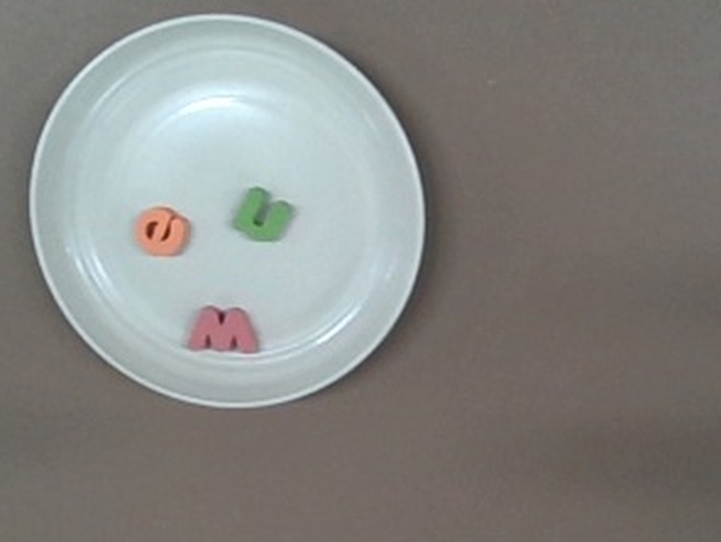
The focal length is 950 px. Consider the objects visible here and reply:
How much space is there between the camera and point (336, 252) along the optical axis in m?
0.50

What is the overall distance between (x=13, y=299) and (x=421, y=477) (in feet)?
0.81

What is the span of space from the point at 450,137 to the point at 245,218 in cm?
11.4

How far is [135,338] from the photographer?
1.684 ft

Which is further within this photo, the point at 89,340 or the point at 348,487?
the point at 348,487

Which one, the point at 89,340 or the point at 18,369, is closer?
the point at 89,340

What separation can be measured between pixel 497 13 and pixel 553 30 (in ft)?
0.10

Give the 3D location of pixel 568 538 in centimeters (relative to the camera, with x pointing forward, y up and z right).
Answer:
(53.4, -15.6, 12.1)

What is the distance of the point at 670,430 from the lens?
1.699ft

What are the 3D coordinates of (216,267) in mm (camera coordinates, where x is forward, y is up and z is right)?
(509, 1, -76)

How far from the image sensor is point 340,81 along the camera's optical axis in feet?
1.55

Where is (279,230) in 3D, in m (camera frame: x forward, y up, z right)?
(0.499, 0.020, -0.042)

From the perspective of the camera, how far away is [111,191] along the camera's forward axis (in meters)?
0.50

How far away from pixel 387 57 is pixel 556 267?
0.458 ft

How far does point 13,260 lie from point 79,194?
5.7cm

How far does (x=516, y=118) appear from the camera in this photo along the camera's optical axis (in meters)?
0.49

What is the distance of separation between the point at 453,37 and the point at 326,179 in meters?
0.10

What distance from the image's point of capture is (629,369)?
513 millimetres

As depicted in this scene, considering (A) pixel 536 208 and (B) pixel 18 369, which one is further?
(B) pixel 18 369

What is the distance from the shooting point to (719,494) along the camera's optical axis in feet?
1.72

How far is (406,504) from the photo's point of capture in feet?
1.76
